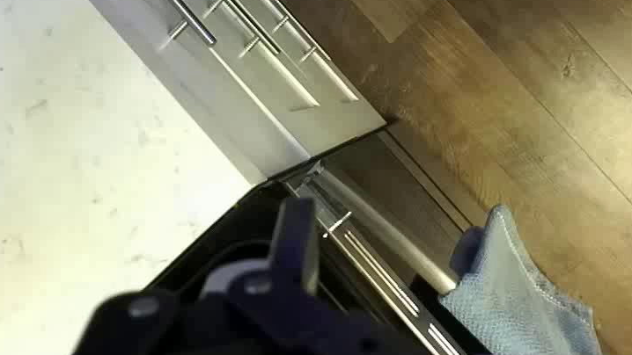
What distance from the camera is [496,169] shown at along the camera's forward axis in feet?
4.510

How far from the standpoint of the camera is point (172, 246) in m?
0.594

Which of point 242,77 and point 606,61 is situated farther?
point 606,61

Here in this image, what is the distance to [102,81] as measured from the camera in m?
0.591

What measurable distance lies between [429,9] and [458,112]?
233 millimetres

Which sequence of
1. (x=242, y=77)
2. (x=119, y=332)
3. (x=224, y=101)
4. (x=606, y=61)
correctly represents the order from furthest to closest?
1. (x=606, y=61)
2. (x=242, y=77)
3. (x=224, y=101)
4. (x=119, y=332)

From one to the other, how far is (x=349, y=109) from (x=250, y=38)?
25.9 cm

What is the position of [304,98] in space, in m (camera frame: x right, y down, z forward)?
(-0.015, -0.117, 0.956)

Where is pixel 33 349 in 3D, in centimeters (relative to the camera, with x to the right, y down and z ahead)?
(-26.9, 16.5, 65.2)

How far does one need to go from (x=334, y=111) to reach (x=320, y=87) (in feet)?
0.228

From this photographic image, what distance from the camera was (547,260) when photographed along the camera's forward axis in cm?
136.9

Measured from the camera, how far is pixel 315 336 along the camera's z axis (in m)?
0.095

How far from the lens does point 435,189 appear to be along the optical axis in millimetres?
1420

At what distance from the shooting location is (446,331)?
2.133ft

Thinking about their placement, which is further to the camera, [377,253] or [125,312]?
[377,253]

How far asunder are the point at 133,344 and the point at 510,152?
133.9cm

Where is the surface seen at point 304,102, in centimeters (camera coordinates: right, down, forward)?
(-1.6, -10.9, 93.9)

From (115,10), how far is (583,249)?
1095 millimetres

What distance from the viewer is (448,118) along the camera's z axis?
1392mm

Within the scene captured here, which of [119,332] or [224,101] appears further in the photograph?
[224,101]

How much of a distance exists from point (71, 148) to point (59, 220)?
6.9cm

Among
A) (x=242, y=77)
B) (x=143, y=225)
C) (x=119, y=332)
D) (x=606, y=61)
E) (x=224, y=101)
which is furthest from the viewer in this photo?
(x=606, y=61)

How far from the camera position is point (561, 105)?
1319 millimetres
